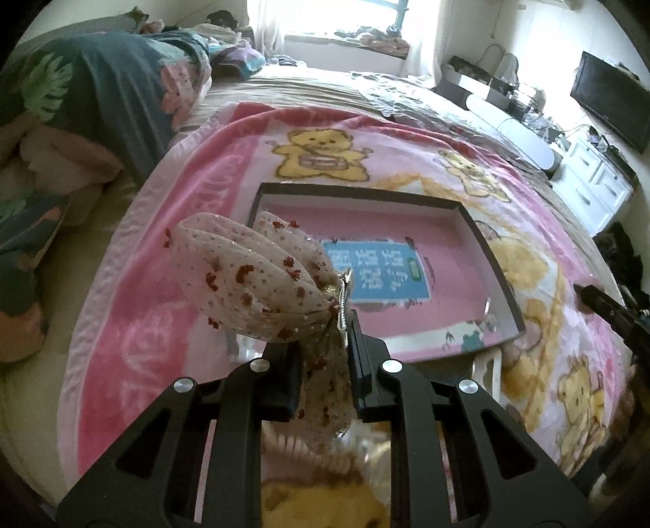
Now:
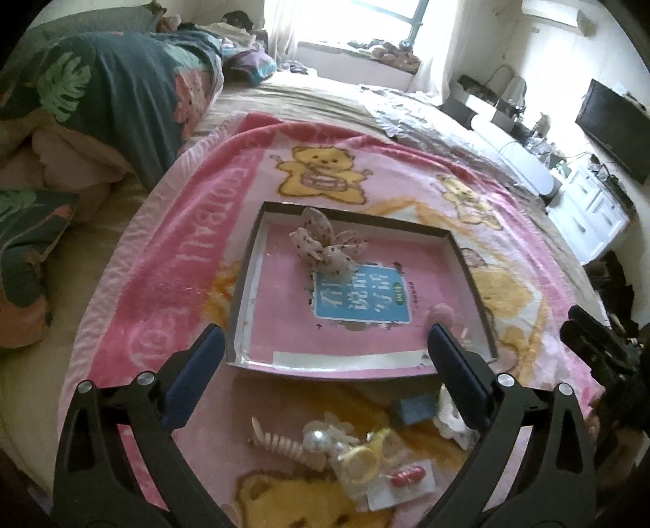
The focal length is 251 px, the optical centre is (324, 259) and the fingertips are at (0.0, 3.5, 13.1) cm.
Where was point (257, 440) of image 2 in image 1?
[269, 445]
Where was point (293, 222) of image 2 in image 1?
[294, 202]
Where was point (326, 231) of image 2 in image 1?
[331, 209]
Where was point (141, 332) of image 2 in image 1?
[138, 332]
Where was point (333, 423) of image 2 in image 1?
[355, 418]
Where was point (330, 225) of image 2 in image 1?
[335, 203]
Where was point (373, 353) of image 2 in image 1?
[394, 335]
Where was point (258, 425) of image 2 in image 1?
[269, 428]
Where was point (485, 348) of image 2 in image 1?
[511, 323]
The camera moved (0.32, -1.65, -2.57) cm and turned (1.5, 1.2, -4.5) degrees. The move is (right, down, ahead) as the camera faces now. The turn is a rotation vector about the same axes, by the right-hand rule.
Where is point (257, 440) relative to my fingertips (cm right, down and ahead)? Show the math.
Same point in image 1: (269, 445)
Lens distortion: too large to triangulate
Estimated depth ≈ 16.5 cm
Right of the camera ≈ -5.6 cm
Down from the camera ≈ 15.3 cm
Offset = (right, down, depth) − fingertips = (-5.6, 15.3, 16.5) − (0.0, 3.5, 13.1) = (-5.6, 11.8, 3.4) cm
Is that point where the fingertips would close? no
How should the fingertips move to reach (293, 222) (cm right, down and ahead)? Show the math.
Same point in image 1: (294, 202)
Lens distortion: small
Corrected for the turn = (294, 202) rotated by (-1.5, -1.2, 4.5) degrees = (293, 206)
Parallax in y = 206 − 222 = -16 px
Pixels from centre = 206 − 259 = -53 px
Depth = (focal length × move down − pixels from centre × move ahead) / parallax = (251 × (-1.65) − (-53) × (-2.57)) / (-16) = (-414.15 − 136.21) / (-16) = -550.36 / (-16) = 34.4 cm
Right of the camera = (x − centre x) × depth / focal length = (293 − 324) × 34.4 / 251 = -4.2 cm
Down from the camera = (y − centre y) × depth / focal length = (222 − 259) × 34.4 / 251 = -5.1 cm
Offset = (right, down, depth) − fingertips = (-4.2, -5.1, 34.4) − (0.0, 3.5, 13.1) = (-4.2, -8.6, 21.3) cm
Is that point where the fingertips would close? no
